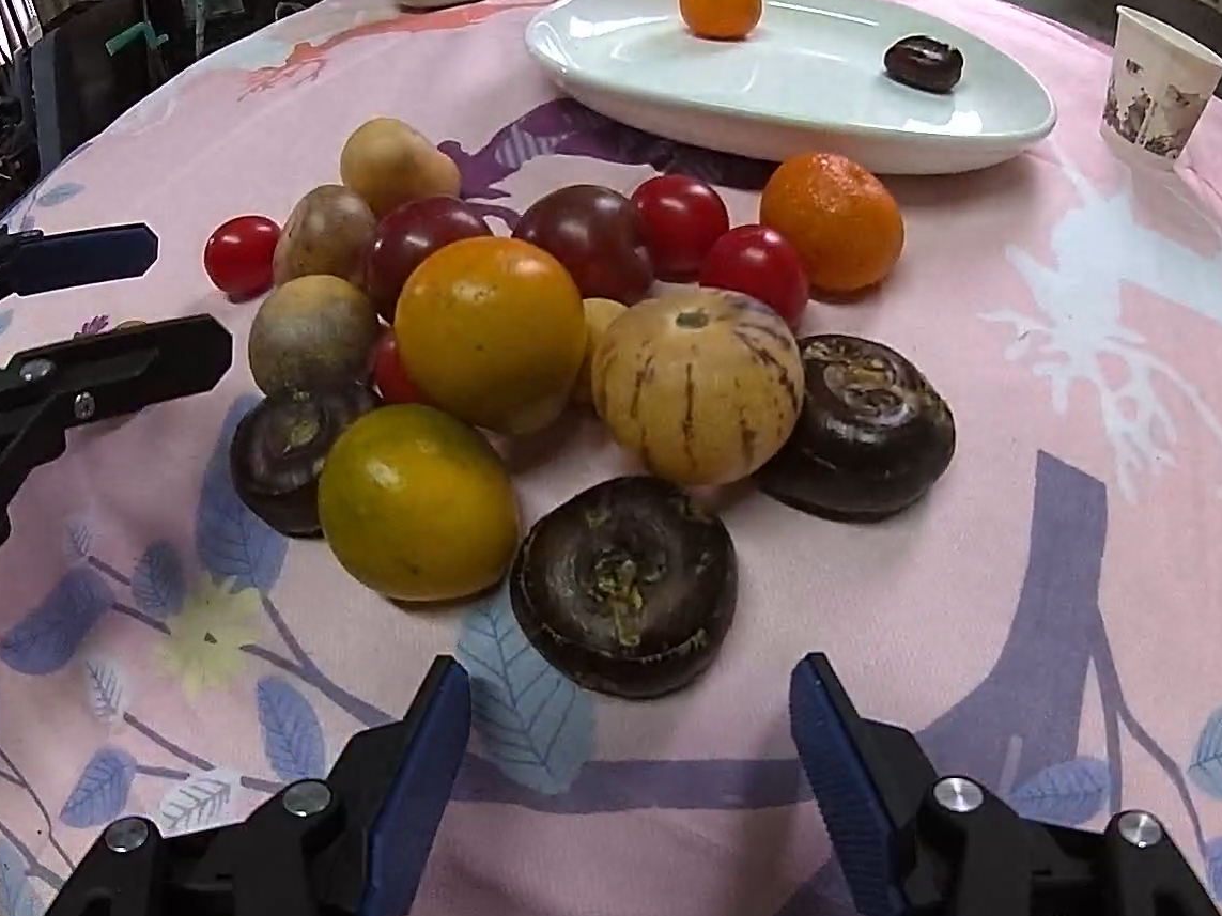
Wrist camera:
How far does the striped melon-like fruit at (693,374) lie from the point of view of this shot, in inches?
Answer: Approx. 4.4 in.
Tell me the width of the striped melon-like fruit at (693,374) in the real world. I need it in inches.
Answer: Approx. 1.6 in.
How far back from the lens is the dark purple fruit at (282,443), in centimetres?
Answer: Approx. 13.8 cm.
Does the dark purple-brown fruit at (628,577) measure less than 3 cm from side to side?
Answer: No.
